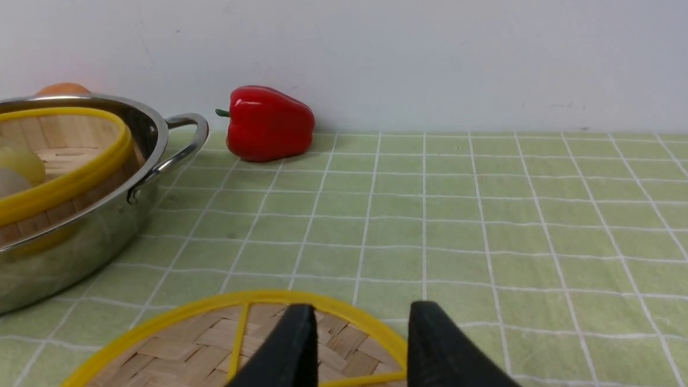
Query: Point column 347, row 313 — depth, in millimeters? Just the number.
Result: 343
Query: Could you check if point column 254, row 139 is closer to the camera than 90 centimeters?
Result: Yes.
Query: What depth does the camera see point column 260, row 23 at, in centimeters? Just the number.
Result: 55.1
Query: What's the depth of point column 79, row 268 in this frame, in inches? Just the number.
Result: 15.3
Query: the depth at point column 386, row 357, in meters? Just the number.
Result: 0.309
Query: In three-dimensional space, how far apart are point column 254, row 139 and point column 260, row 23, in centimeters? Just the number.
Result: 12.1
